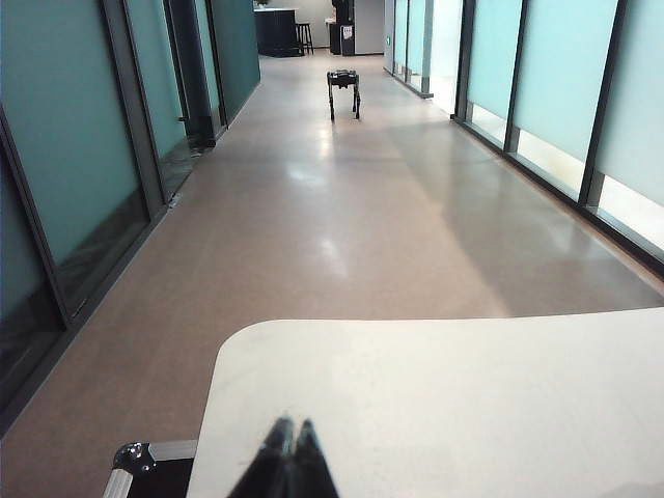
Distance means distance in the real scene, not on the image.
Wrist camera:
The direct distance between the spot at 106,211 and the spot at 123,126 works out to 50.9 centimeters.
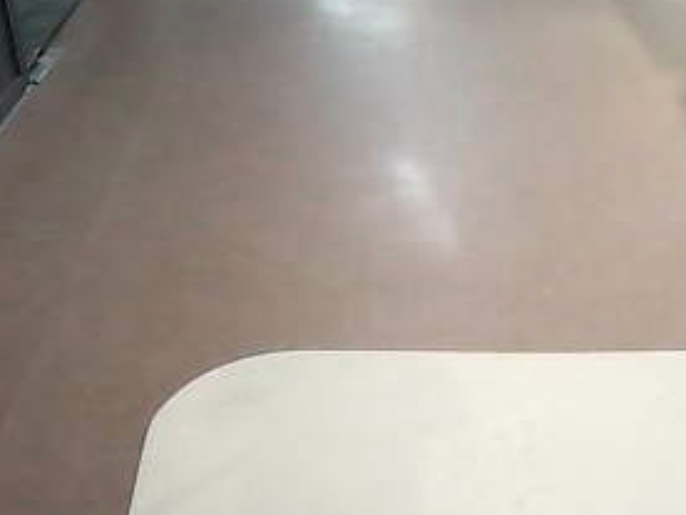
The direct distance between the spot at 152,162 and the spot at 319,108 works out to 43.6 centimeters.
